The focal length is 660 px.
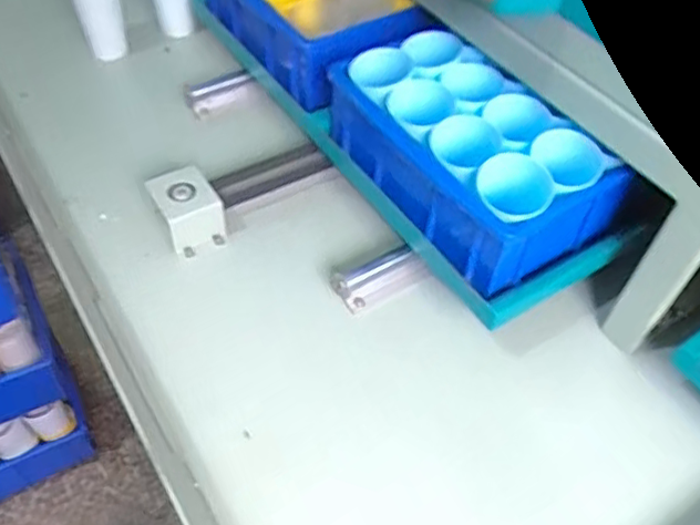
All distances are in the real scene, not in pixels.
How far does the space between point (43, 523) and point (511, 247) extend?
0.914 metres

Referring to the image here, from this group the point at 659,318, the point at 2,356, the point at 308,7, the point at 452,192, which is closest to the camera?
the point at 452,192

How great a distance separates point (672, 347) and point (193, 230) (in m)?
0.488

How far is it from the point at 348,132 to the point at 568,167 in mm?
224

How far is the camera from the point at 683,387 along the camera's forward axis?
62.3 centimetres

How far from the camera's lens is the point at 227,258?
0.709m

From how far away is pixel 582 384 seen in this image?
2.137ft

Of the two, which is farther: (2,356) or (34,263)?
(34,263)

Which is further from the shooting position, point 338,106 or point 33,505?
point 33,505

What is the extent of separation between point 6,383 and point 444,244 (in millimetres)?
664

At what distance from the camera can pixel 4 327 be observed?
2.788 feet

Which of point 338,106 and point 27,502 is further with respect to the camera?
point 27,502

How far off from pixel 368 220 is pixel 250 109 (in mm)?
271

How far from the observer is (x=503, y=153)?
574 mm

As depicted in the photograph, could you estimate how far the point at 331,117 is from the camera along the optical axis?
698 mm

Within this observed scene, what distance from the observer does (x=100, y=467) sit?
110.9cm

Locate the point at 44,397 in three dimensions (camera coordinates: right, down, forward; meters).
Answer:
(-0.447, 0.197, 0.965)

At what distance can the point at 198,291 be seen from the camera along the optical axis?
70.2 centimetres

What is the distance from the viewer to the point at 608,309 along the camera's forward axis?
2.150 feet

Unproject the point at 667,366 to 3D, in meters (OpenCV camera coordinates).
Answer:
(0.304, 0.099, 0.632)

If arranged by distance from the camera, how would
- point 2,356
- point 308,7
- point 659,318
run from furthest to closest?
1. point 2,356
2. point 308,7
3. point 659,318

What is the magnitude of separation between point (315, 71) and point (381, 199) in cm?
15.5

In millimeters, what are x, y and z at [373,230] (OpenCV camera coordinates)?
(26, -35, 724)
